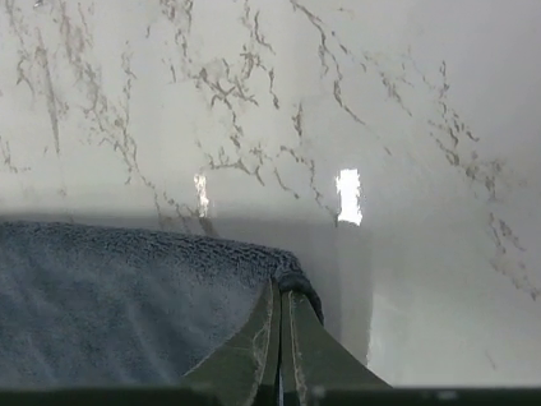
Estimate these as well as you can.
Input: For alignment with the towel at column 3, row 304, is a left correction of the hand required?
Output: yes
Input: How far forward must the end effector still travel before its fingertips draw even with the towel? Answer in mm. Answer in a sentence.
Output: The towel is 53 mm ahead.
